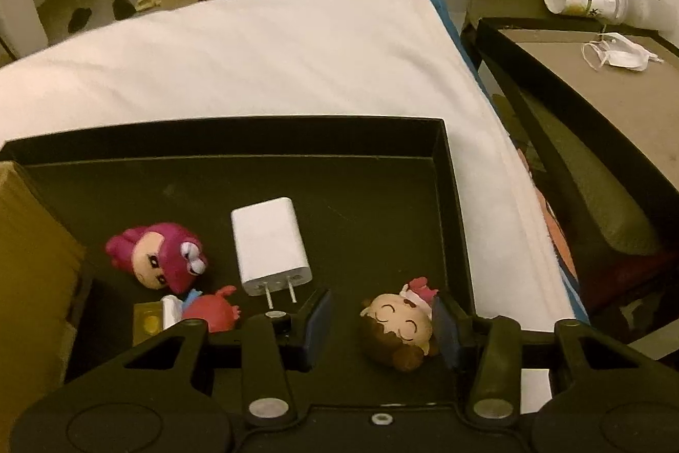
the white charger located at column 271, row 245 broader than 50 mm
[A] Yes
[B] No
B

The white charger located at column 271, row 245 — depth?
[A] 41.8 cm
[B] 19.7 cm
B

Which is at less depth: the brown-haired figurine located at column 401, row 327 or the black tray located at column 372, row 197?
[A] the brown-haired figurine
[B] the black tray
A

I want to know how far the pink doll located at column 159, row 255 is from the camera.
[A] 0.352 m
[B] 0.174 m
B

